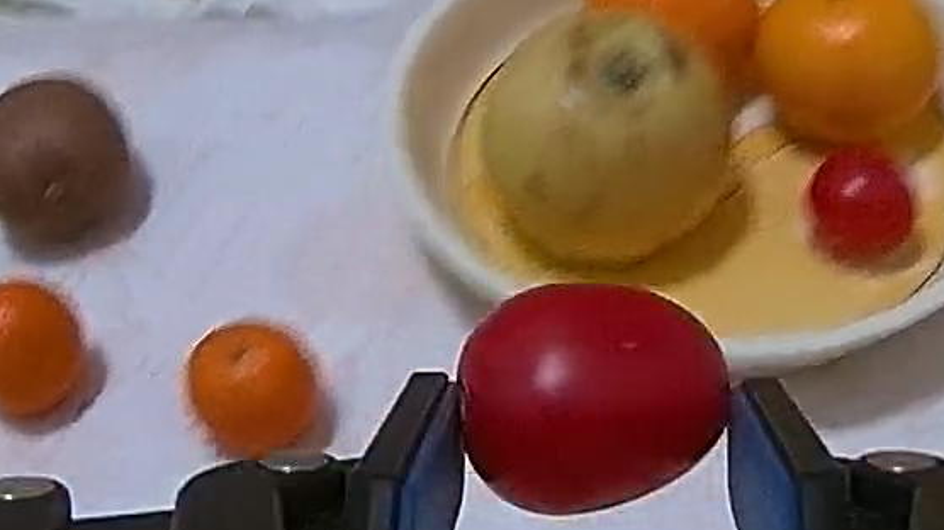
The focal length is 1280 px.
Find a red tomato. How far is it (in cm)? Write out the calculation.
Position in the image: (591, 391)
Edge pixels: (585, 283), (603, 509)
Apparent span = sqrt((603 - 585)^2 + (509 - 283)^2) = 227 px
True span: about 2.6 cm
Depth = focal length * true span / apparent span = 1280 * 2.6 / 227 = 14.7 cm
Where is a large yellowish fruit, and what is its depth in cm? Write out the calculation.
Position in the image: (601, 123)
Edge pixels: (483, 139), (730, 139)
Apparent span = 730 - 483 = 247 px
True span: about 6.8 cm
Depth = focal length * true span / apparent span = 1280 * 6.8 / 247 = 35.2 cm
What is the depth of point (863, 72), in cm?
37.9
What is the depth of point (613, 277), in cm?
36.6
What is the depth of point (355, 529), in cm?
10.0
